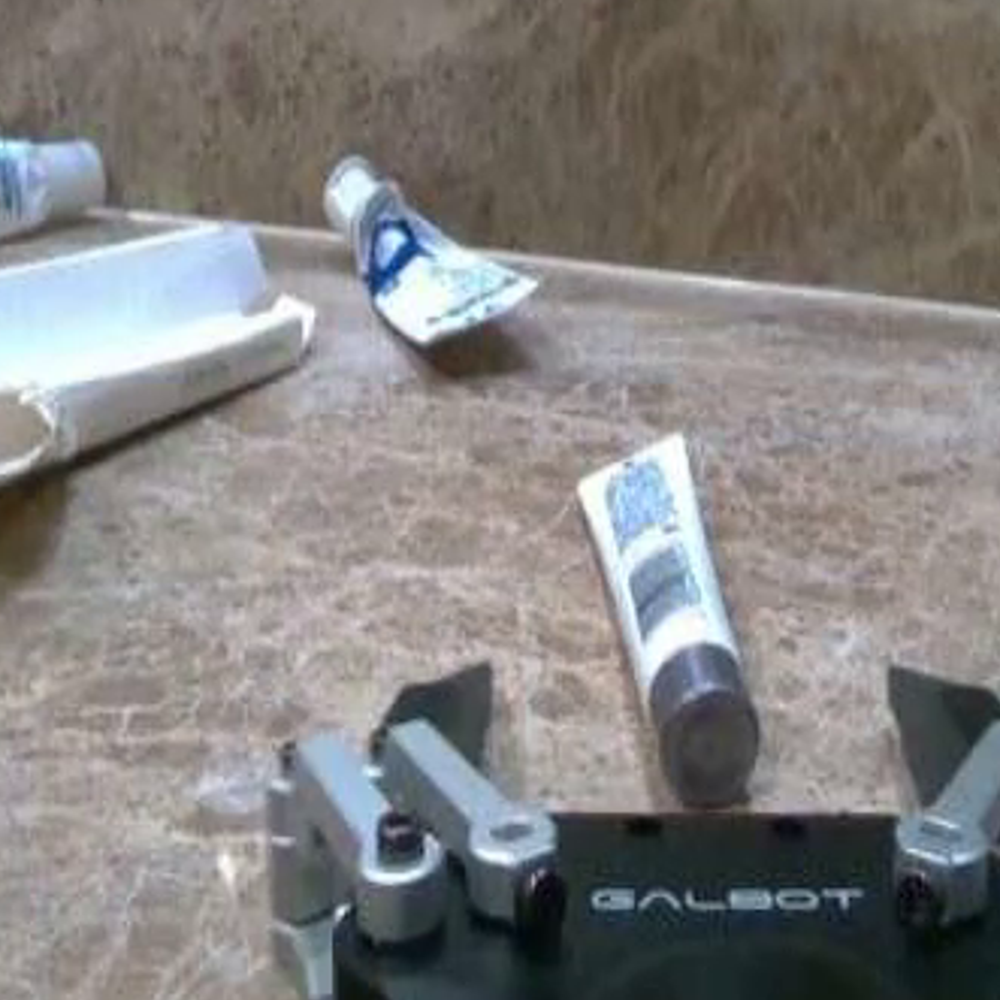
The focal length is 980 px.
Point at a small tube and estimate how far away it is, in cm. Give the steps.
Pixel: (669, 614)
Edge pixels: (621, 639), (726, 611)
Span in pixels = √((726 - 621)² + (639 - 611)²) = 109 px
True span ≈ 2.6 cm
Distance from the camera = focal length · true span / span in pixels = 980 · 2.6 / 109 = 23.4 cm
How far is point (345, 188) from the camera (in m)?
0.466
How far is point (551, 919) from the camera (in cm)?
12.3
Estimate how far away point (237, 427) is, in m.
0.328
